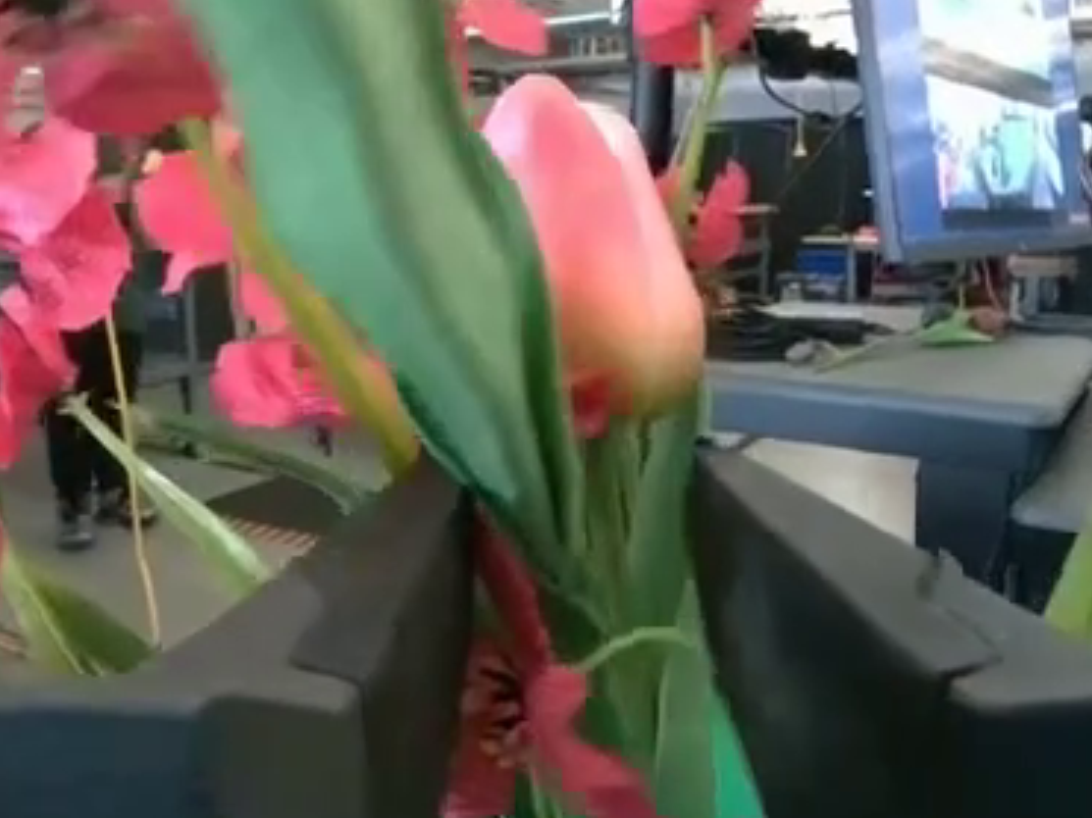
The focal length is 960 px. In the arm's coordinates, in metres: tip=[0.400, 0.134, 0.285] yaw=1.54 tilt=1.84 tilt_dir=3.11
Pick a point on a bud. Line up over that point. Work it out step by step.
Bud: at (596, 233)
Where the gripper would land: (588, 484)
Offset right in the image ≈ 0.001 m
Offset up in the image ≈ 0.002 m
Image right, in the arm's axes = (cos(yaw), sin(yaw)) = (cos(1.54), sin(1.54)) = (0.031, 1.000)
Image up, in the arm's axes = (-sin(yaw), cos(yaw)) = (-1.000, 0.031)
Move = offset right * image right + offset up * image up = 0.001 * (0.031, 1.000) + 0.002 * (-1.000, 0.031) = (-0.002, 0.001) m
New position = tip + move = (0.400, 0.134) + (-0.002, 0.001) = (0.398, 0.135) m
Distance to move = sqrt((-0.002)^2 + 0.001^2) = 0.002 m
Lined up before the move (within 0.02 m)? 0.002 < 0.02, so yes
